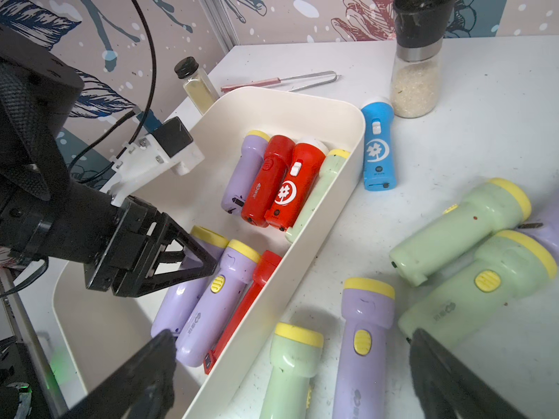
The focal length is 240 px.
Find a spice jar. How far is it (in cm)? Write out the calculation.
Pixel: (200, 89)
Endpoints: (186, 91), (208, 77)
Apparent span = √((208 − 186)² + (91 − 77)²) = 26 px
True span ≈ 4.8 cm
Depth = focal length × true span / apparent span = 240 × 4.8 / 26 = 44.3 cm
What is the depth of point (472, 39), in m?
0.384
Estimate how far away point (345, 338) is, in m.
0.199
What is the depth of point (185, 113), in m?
0.557
